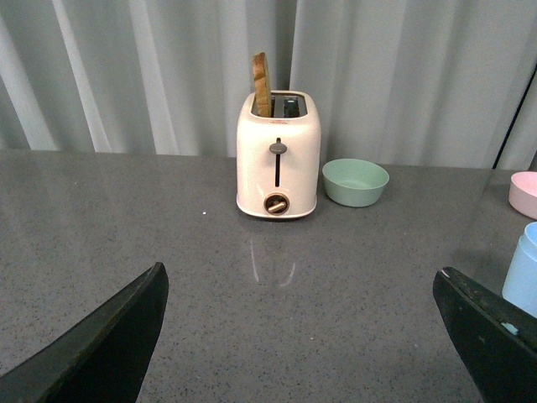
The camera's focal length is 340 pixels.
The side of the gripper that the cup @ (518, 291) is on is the right.
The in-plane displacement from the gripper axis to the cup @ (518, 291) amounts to 29 centimetres to the right and 21 centimetres down.
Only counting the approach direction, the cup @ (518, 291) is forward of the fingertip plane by 21 centimetres.
